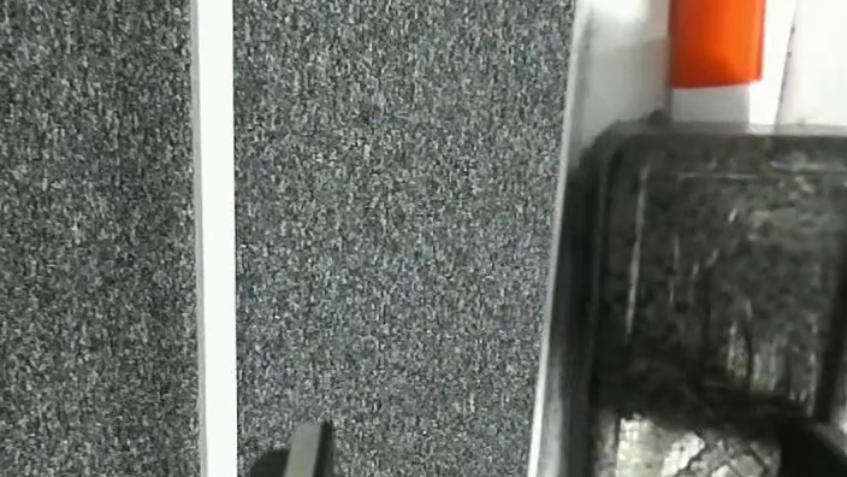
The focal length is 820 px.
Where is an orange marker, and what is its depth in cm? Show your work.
Position in the image: (722, 29)
Endpoints: (670, 0), (764, 4)
Size in the image = sqrt((764 - 670)^2 + (4 - 0)^2) = 94 px
Physical size ≈ 1.9 cm
Depth = focal length * physical size / size in the image = 820 * 1.9 / 94 = 16.6 cm
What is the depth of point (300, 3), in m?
0.903
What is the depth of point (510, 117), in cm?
105.1
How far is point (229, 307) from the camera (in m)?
0.797
